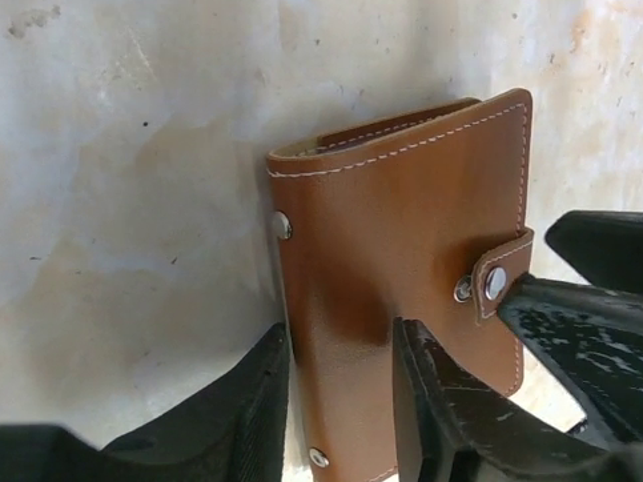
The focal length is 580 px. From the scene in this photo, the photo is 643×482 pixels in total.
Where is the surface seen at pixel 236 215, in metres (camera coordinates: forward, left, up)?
(0.133, 0.019, 0.006)

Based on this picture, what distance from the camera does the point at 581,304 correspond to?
120 millimetres

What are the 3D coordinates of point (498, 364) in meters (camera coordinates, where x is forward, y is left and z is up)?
(0.184, -0.058, -0.040)

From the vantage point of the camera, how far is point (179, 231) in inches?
4.90

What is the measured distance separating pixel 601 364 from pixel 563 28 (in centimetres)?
12.4

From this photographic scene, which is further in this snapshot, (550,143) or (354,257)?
(550,143)

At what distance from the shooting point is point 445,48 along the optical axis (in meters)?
0.160

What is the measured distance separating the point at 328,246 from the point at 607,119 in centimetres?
16.3

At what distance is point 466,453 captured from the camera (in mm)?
67

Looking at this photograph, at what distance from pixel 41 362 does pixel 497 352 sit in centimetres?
13.1

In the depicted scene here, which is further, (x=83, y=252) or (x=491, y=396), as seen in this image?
(x=83, y=252)

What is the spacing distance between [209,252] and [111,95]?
4.0 centimetres

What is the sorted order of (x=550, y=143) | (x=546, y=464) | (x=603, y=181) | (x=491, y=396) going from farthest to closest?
1. (x=603, y=181)
2. (x=550, y=143)
3. (x=491, y=396)
4. (x=546, y=464)

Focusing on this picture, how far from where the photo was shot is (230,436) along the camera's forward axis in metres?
0.079

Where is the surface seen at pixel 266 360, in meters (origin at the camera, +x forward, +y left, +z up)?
(0.115, 0.011, -0.024)

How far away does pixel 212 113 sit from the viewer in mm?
121

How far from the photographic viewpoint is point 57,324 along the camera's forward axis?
0.114 metres

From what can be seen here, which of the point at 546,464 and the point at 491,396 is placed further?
the point at 491,396

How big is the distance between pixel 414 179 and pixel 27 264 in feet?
0.276

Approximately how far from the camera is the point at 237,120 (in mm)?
125

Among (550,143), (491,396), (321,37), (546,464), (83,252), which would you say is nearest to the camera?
(546,464)

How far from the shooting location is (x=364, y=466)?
6.58 inches
